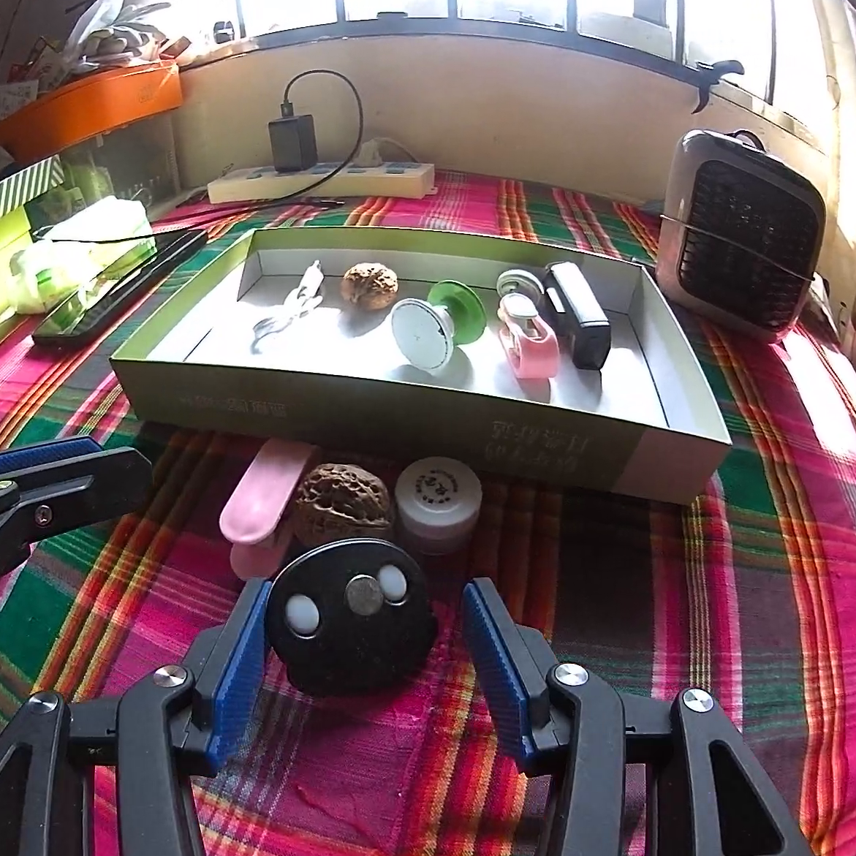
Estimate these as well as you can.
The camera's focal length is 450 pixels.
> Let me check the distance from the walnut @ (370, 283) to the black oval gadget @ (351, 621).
6.9 inches
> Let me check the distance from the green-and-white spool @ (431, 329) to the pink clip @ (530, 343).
1.7 inches
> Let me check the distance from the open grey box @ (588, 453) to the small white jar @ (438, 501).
2.2 inches
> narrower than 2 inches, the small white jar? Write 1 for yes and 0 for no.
1
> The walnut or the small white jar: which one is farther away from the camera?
the walnut
